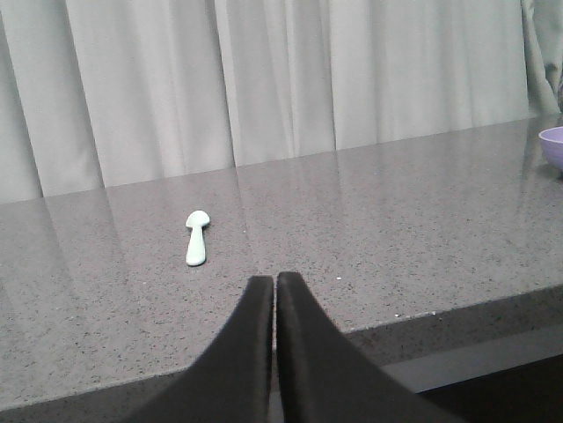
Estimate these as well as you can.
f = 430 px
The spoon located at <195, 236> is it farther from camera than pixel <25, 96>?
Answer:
No
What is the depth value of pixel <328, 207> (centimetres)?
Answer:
61.8cm
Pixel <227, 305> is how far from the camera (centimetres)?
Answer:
40.1cm
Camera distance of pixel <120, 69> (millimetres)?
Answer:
863mm
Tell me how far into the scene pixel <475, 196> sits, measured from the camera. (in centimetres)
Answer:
58.5cm
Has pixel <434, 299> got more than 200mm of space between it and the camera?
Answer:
Yes
